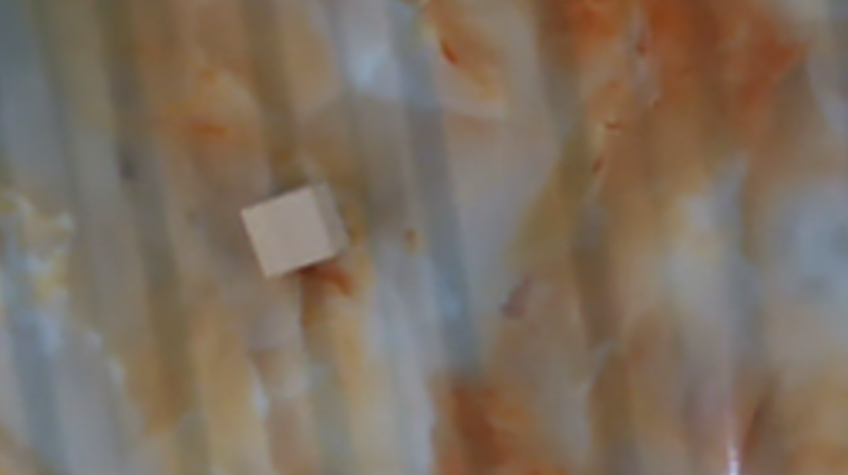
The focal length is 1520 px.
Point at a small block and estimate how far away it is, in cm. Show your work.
Pixel: (294, 227)
Endpoints: (252, 247), (337, 215)
Span in the image = √((337 - 252)² + (247 - 215)²) = 91 px
Actual span ≈ 2.4 cm
Depth = focal length × actual span / span in the image = 1520 × 2.4 / 91 = 40.1 cm
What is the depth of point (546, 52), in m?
0.418
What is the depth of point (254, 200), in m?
0.426
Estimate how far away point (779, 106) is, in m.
0.417
